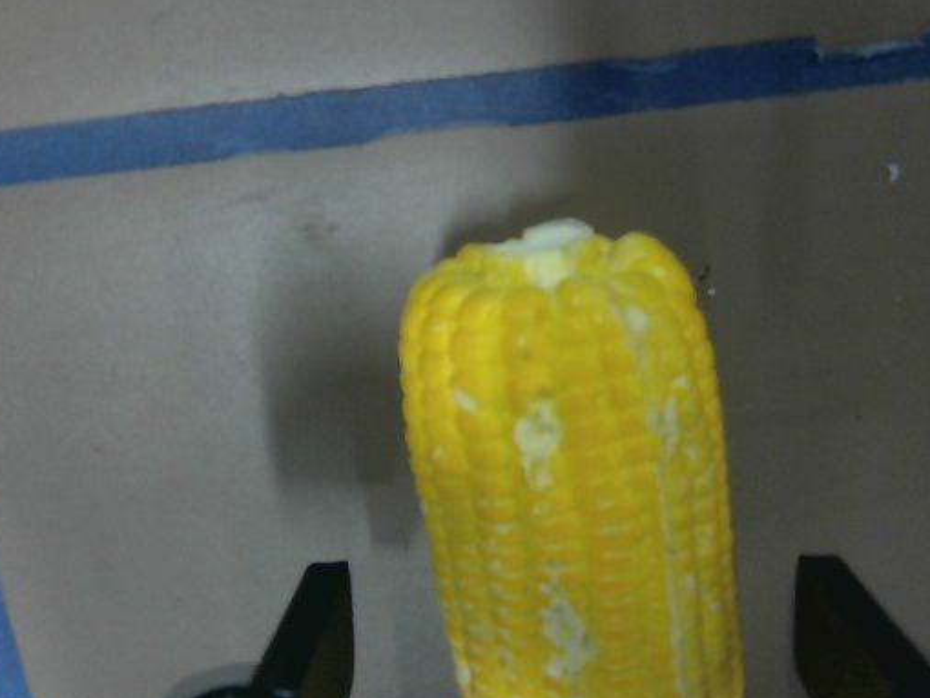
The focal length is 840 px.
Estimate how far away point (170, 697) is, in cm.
18.8
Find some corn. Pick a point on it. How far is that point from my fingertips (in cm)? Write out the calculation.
Where the fingertips would meet: at (568, 590), depth ≈ 16.0 cm
Corn: at (564, 438), depth ≈ 12.2 cm
Ahead = object depth − fingertip depth = 12.2 − 16.0 = -3.8 cm
Right of the fingertips ≈ -0.3 cm
Down from the fingertips ≈ -3.6 cm
Distance = √(ahead² + right² + down²) = √((-3.8)² + (-0.3)² + (-3.6)²) = 5.2 cm
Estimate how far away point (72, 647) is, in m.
0.18
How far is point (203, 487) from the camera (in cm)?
17.6
